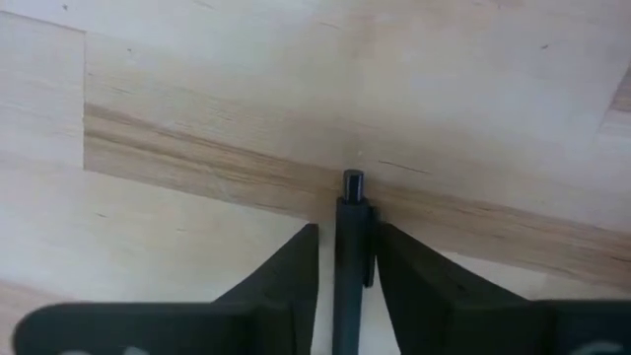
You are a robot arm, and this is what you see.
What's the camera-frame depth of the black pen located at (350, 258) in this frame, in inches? 4.0 inches, roughly.
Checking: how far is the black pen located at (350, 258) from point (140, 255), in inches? It comes to 2.9 inches.
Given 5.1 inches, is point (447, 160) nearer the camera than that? yes
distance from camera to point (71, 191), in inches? Estimated at 4.2 inches.
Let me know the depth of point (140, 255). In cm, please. 11.3 centimeters.
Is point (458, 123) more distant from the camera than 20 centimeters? no
